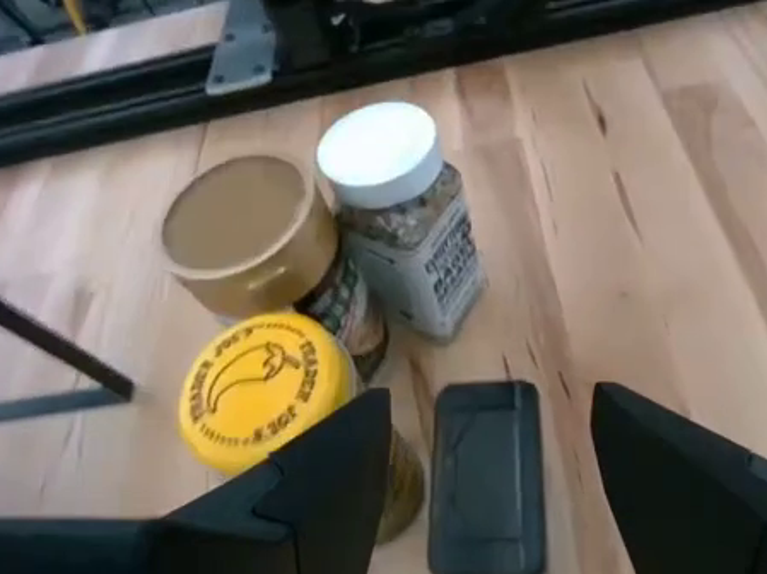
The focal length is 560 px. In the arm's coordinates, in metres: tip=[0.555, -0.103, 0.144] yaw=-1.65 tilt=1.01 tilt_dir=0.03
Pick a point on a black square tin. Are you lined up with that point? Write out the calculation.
Black square tin: at (485, 487)
Where the gripper would land, going straight down: (520, 495)
Gap right in the image ≈ -0.010 m
Gap up in the image ≈ 0.003 m
Image right, in the arm's axes = (cos(yaw), sin(yaw)) = (cos(-1.65), sin(-1.65)) = (-0.079, -0.997)
Image up, in the arm's axes = (-sin(yaw), cos(yaw)) = (0.997, -0.079)
Move = gap right × image right + gap up × image up = -0.010 × (-0.079, -0.997) + 0.003 × (0.997, -0.079) = (0.004, 0.010) m
New position = tip + move = (0.555, -0.103) + (0.004, 0.010) = (0.559, -0.093) m
Distance to move = √(0.004² + 0.010²) = 0.011 m
Lined up (within 0.02 m)? 0.011 < 0.02, so yes
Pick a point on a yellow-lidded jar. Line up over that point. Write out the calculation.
Yellow-lidded jar: at (267, 393)
Where the gripper would land, going straight down: (520, 495)
Gap right in the image ≈ -0.065 m
Gap up in the image ≈ 0.022 m
Image right, in the arm's axes = (cos(yaw), sin(yaw)) = (cos(-1.65), sin(-1.65)) = (-0.079, -0.997)
Image up, in the arm's axes = (-sin(yaw), cos(yaw)) = (0.997, -0.079)
Move = gap right × image right + gap up × image up = -0.065 × (-0.079, -0.997) + 0.022 × (0.997, -0.079) = (0.027, 0.063) m
New position = tip + move = (0.555, -0.103) + (0.027, 0.063) = (0.582, -0.040) m
Distance to move = √(0.027² + 0.063²) = 0.069 m
Lined up before moving (within 0.02 m)? 0.069 ≥ 0.02, so no
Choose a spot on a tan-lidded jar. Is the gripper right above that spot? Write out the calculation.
Tan-lidded jar: at (248, 231)
Where the gripper would land, going straight down: (520, 495)
Gap right in the image ≈ -0.083 m
Gap up in the image ≈ 0.085 m
Image right, in the arm's axes = (cos(yaw), sin(yaw)) = (cos(-1.65), sin(-1.65)) = (-0.079, -0.997)
Image up, in the arm's axes = (-sin(yaw), cos(yaw)) = (0.997, -0.079)
Move = gap right × image right + gap up × image up = -0.083 × (-0.079, -0.997) + 0.085 × (0.997, -0.079) = (0.091, 0.076) m
New position = tip + move = (0.555, -0.103) + (0.091, 0.076) = (0.646, -0.027) m
Distance to move = √(0.091² + 0.076²) = 0.119 m
Lined up (within 0.02 m)? 0.119 ≥ 0.02, so no
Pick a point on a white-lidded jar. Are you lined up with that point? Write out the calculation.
White-lidded jar: at (395, 195)
Where the gripper would land, going straight down: (520, 495)
Gap right in the image ≈ -0.034 m
Gap up in the image ≈ 0.100 m
Image right, in the arm's axes = (cos(yaw), sin(yaw)) = (cos(-1.65), sin(-1.65)) = (-0.079, -0.997)
Image up, in the arm's axes = (-sin(yaw), cos(yaw)) = (0.997, -0.079)
Move = gap right × image right + gap up × image up = -0.034 × (-0.079, -0.997) + 0.100 × (0.997, -0.079) = (0.102, 0.026) m
New position = tip + move = (0.555, -0.103) + (0.102, 0.026) = (0.657, -0.077) m
Distance to move = √(0.102² + 0.026²) = 0.105 m
Lined up (within 0.02 m)? 0.105 ≥ 0.02, so no
